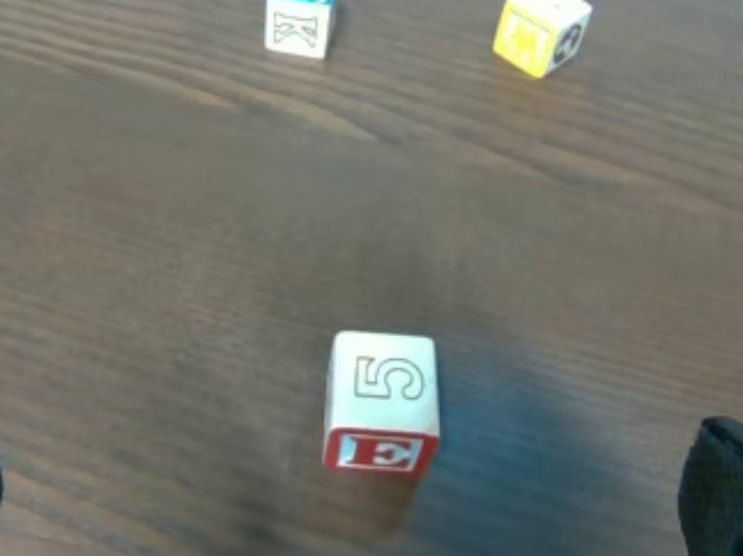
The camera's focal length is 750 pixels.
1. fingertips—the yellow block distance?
~29.0 centimeters
